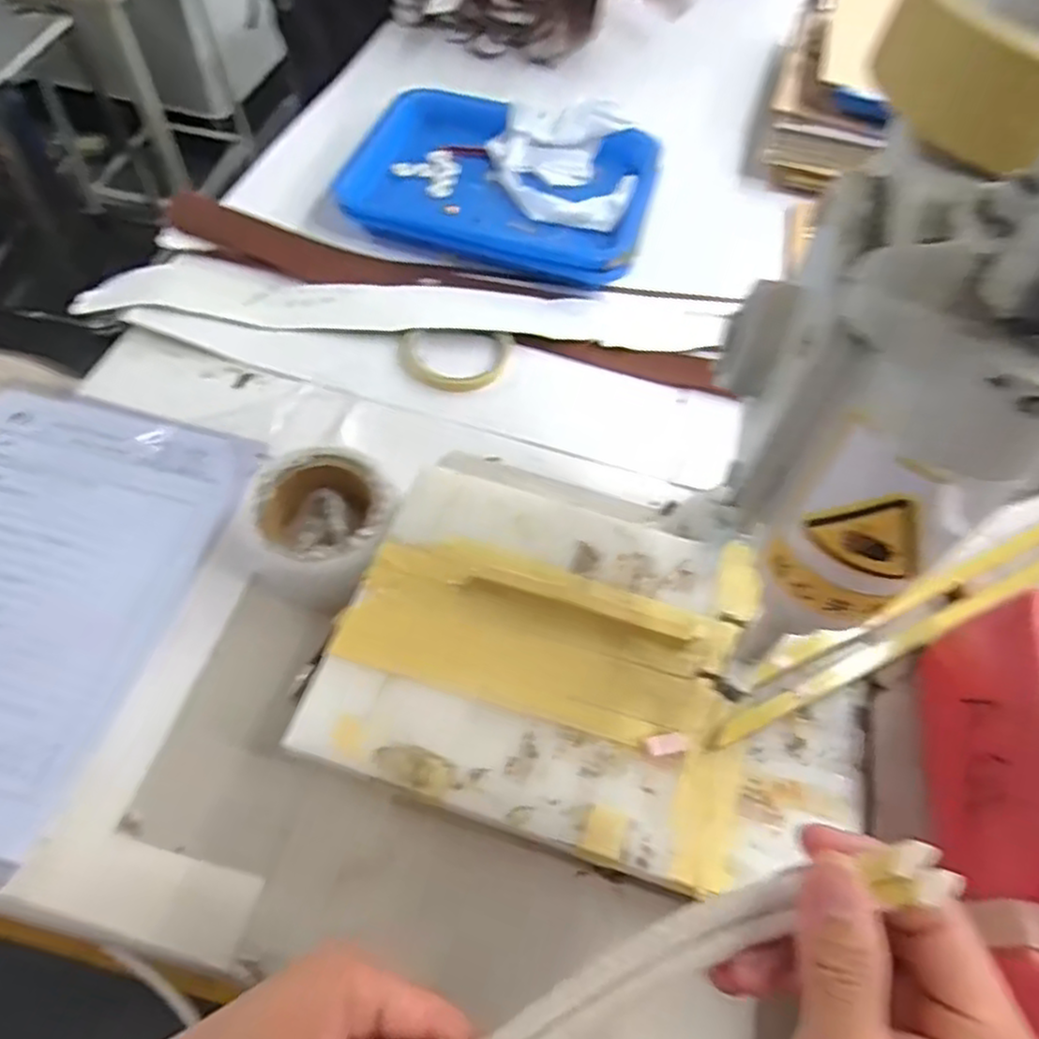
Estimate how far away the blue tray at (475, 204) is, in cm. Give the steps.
Edges: (344, 165), (648, 212)
True span: about 29.8 cm
Span in pixels = sqrt((648 - 344)^2 + (212 - 165)^2) = 308 px
Focal length: about 730 px
Distance = focal length * true span / span in pixels = 730 * 29.8 / 308 = 70.6 cm
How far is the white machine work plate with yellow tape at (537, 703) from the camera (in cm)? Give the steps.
Edges: (328, 637), (860, 824)
True span: about 32.4 cm
Span in pixels = sqrt((860 - 328)^2 + (824 - 637)^2) = 564 px
Distance = focal length * true span / span in pixels = 730 * 32.4 / 564 = 41.9 cm
